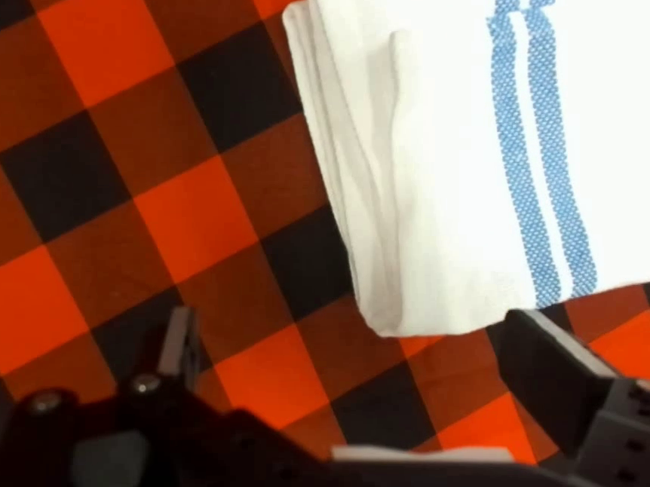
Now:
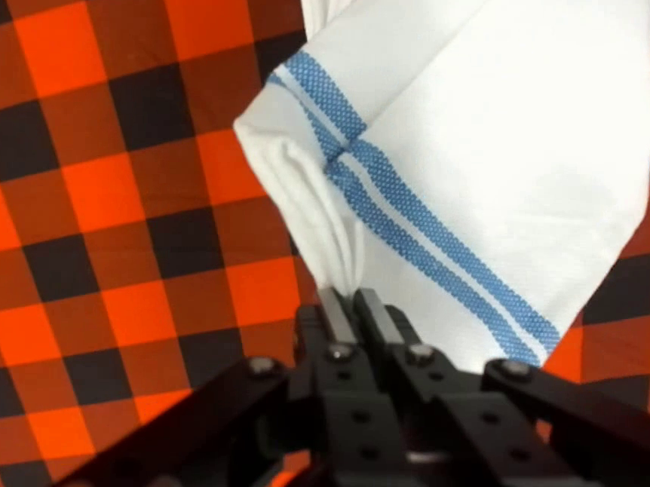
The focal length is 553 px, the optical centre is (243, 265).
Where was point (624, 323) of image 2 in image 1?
out of view
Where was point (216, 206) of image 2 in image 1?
hidden
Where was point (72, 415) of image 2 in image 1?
out of view
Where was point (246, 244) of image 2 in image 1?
hidden
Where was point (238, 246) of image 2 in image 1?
hidden
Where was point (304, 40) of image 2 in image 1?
[315, 223]
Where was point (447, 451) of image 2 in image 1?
on the gripper
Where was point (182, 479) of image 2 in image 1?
on the gripper
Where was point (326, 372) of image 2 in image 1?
on the gripper
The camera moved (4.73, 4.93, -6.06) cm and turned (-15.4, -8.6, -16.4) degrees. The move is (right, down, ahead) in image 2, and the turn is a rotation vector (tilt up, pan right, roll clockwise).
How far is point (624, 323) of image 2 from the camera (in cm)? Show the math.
Match in image 1: out of view, so can't triangulate
Depth ≈ 32.2 cm
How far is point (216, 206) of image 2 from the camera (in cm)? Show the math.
Match in image 1: hidden, so can't triangulate
Depth ≈ 31.9 cm
